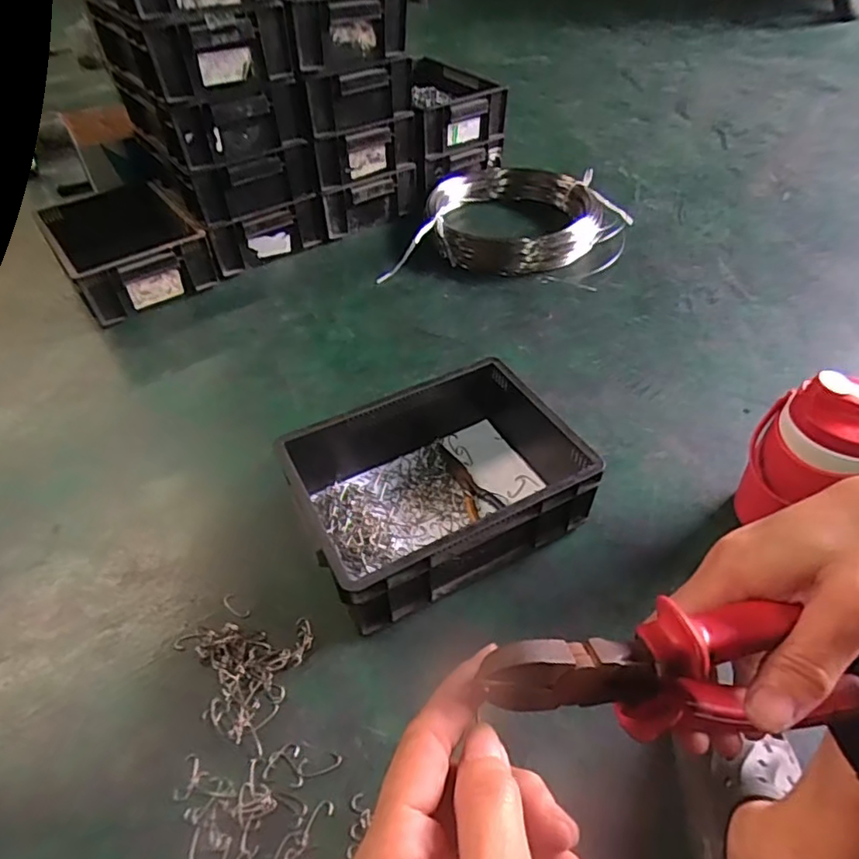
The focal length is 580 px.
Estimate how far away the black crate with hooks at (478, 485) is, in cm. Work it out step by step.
Edges: (319, 564), (578, 435)
Physical size ~ 37.8 cm
Size in pixels = sqrt((578 - 319)**2 + (564 - 435)**2) = 289 px
Distance = focal length * physical size / size in pixels = 580 * 37.8 / 289 = 75.9 cm
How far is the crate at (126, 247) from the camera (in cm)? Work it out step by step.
Edges: (69, 280), (202, 229)
Physical size ~ 29.2 cm
Size in pixels = sqrt((202 - 69)**2 + (280 - 229)**2) = 142 px
Distance = focal length * physical size / size in pixels = 580 * 29.2 / 142 = 119.3 cm
